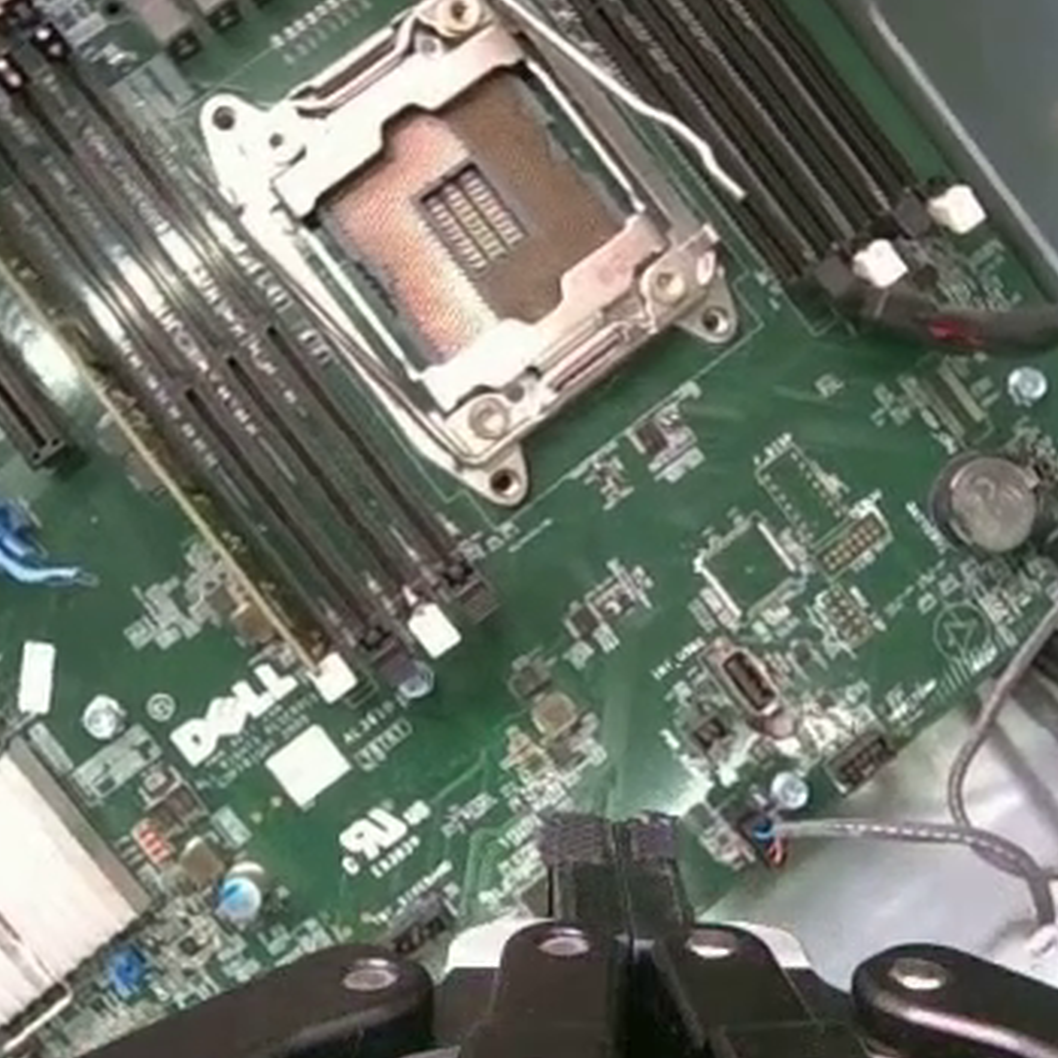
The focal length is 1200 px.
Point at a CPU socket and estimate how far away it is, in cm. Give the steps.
Location: (459, 192)
Edge pixels: (360, 45), (614, 371)
Size in pixels = sqrt((614 - 360)^2 + (371 - 45)^2) = 413 px
Real size ≈ 8.4 cm
Distance from the camera = focal length * real size / size in pixels = 1200 * 8.4 / 413 = 24.4 cm
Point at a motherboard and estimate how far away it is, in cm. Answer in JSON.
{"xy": [237, 425], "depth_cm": 23.9}
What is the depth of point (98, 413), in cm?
24.0
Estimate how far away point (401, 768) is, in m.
0.244
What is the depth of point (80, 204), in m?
0.240
